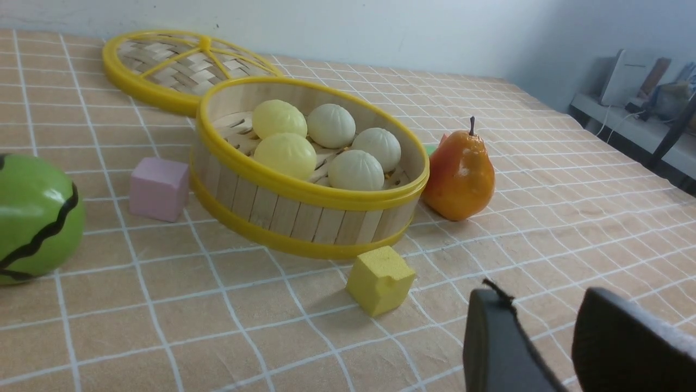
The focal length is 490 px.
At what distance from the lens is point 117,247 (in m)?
0.347

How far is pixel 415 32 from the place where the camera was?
0.929 m

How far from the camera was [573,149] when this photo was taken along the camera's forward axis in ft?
2.832

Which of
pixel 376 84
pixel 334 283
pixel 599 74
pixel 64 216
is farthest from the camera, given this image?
pixel 599 74

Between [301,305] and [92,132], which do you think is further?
[92,132]

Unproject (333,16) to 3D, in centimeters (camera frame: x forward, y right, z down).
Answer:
(81.5, -2.8, -30.8)

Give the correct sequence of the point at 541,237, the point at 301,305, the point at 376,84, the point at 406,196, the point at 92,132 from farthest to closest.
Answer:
the point at 376,84 → the point at 541,237 → the point at 92,132 → the point at 406,196 → the point at 301,305

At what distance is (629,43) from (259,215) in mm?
1330

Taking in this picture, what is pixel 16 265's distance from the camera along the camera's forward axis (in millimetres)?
269

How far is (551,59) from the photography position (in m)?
1.194

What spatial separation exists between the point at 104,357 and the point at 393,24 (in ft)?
2.519

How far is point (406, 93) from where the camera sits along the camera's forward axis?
0.841 meters

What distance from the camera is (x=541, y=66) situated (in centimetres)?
119.2

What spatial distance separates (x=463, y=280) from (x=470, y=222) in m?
0.105

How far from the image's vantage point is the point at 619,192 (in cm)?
74.4

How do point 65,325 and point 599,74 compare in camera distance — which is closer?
point 65,325

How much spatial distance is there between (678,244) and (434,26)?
560 millimetres

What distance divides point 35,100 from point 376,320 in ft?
1.263

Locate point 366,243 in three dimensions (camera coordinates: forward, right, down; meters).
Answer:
(0.418, 0.014, 0.035)

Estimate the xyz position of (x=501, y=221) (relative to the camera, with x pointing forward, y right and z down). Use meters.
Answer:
(0.553, 0.169, 0.022)

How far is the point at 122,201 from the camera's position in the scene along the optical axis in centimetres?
38.9
